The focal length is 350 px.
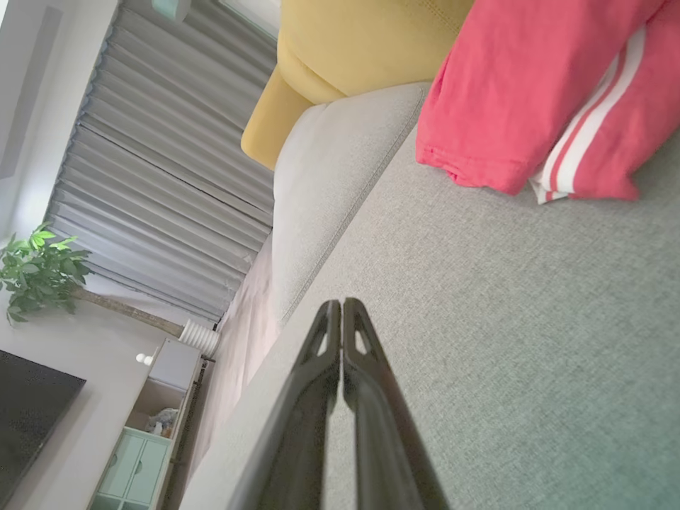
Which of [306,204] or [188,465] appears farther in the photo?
[188,465]

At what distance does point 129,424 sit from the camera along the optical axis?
2.459 metres

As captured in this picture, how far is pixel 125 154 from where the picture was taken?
3447mm

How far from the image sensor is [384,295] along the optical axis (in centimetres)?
26.6

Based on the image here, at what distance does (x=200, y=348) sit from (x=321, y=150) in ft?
9.046

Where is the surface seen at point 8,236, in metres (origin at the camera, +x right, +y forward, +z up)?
(-3.408, 3.492, 0.192)

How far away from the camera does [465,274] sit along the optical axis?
0.205m

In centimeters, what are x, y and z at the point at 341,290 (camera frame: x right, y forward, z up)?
(0.2, 34.2, -3.5)

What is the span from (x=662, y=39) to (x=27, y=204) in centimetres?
461.7

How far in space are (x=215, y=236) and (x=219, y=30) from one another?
6.326 ft

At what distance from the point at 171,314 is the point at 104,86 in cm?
229.2

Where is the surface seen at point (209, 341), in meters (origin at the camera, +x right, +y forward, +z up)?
(-1.305, 3.422, -0.861)

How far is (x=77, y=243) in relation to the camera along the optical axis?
364.8cm

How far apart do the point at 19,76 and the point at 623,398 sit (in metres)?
3.998

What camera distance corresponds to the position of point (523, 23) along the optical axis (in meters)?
0.198

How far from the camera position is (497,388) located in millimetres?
156

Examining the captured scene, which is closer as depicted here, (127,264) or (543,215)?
(543,215)

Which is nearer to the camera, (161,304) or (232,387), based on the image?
(232,387)

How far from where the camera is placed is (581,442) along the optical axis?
0.399ft

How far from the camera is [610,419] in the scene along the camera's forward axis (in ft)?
0.388

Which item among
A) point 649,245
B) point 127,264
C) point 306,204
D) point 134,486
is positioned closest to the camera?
point 649,245

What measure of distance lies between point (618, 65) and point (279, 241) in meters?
0.809

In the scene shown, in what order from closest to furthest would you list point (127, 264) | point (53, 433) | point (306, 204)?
point (306, 204), point (53, 433), point (127, 264)
